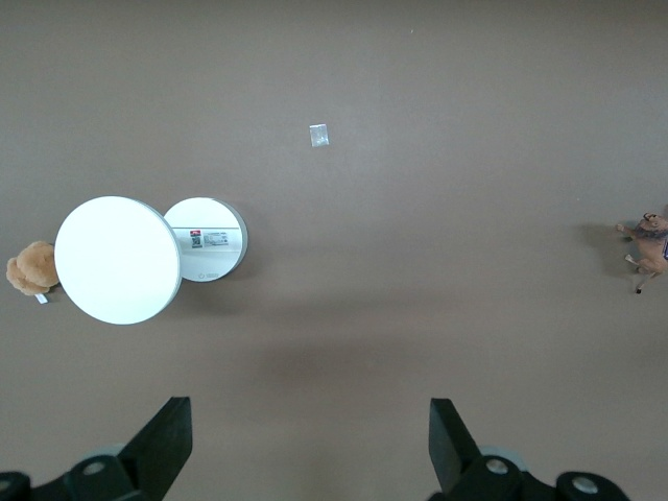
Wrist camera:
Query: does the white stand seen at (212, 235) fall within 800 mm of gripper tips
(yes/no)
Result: Yes
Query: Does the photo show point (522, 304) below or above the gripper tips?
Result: Above
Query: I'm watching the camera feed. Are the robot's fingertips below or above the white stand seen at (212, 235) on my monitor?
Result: Below
